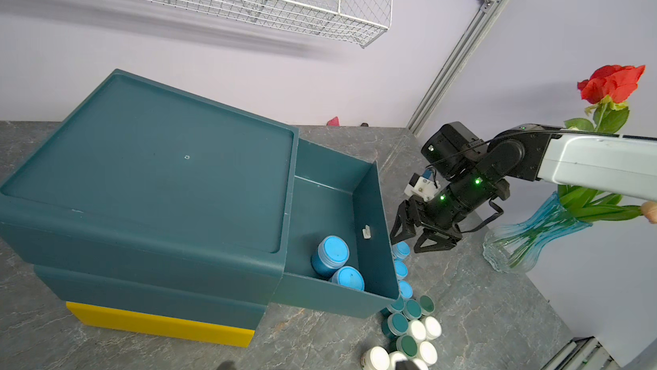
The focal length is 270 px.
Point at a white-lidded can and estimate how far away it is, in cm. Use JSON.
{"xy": [374, 361], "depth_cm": 39.9}
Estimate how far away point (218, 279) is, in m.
0.228
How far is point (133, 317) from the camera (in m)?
0.300
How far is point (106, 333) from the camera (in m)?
0.336
